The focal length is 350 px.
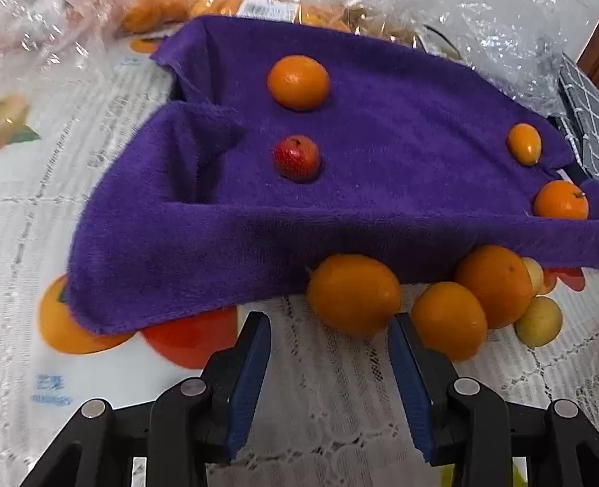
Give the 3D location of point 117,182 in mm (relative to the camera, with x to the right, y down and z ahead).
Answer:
(-68, -22, 114)

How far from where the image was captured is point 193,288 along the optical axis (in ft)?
0.40

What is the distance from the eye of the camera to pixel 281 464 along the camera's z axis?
100mm

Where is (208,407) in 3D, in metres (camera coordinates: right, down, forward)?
(-0.023, 0.039, 0.075)

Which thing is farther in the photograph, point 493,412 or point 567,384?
point 567,384

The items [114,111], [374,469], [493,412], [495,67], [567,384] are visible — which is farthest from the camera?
[495,67]

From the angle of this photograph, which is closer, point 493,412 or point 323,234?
point 493,412

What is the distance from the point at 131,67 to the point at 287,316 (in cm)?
22.4

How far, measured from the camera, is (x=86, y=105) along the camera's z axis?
18.5 centimetres

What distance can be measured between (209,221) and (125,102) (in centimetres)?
14.7

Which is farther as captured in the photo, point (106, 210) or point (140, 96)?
point (140, 96)

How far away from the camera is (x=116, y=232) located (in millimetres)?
107

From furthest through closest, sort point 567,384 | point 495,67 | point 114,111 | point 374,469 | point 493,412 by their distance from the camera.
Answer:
1. point 495,67
2. point 114,111
3. point 567,384
4. point 374,469
5. point 493,412

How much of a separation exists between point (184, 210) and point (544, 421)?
12.2cm

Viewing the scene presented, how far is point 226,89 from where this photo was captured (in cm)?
21.1

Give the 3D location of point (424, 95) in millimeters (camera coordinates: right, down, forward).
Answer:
(111, -134, 277)

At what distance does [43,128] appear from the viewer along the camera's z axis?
166 millimetres

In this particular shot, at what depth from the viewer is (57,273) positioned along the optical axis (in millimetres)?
120

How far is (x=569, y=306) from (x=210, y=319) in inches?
8.46

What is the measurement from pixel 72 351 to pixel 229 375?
0.07 meters

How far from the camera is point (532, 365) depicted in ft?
0.47

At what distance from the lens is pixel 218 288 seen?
4.98 inches

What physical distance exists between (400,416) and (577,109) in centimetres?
40.5
